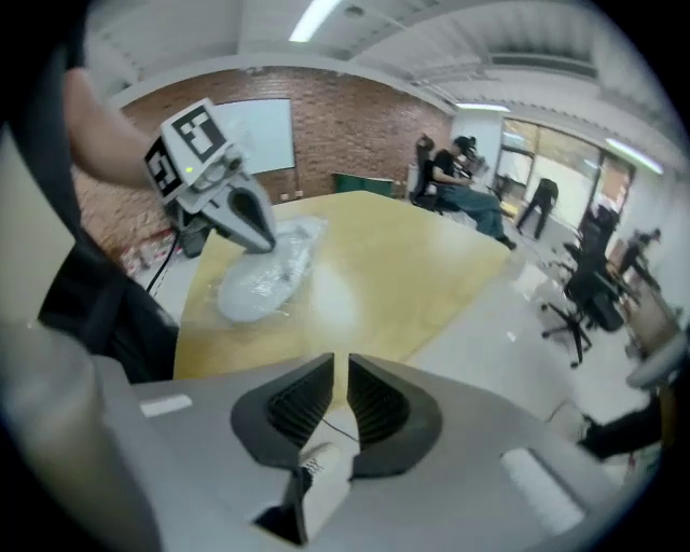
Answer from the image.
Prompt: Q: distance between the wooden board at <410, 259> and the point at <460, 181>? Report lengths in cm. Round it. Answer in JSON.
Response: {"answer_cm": 188}

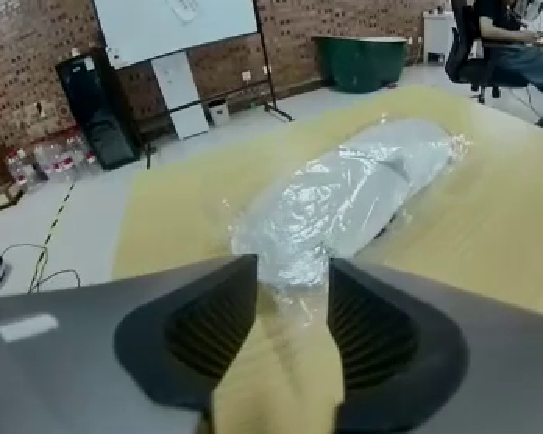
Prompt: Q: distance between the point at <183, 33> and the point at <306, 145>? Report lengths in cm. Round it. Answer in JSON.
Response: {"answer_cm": 171}

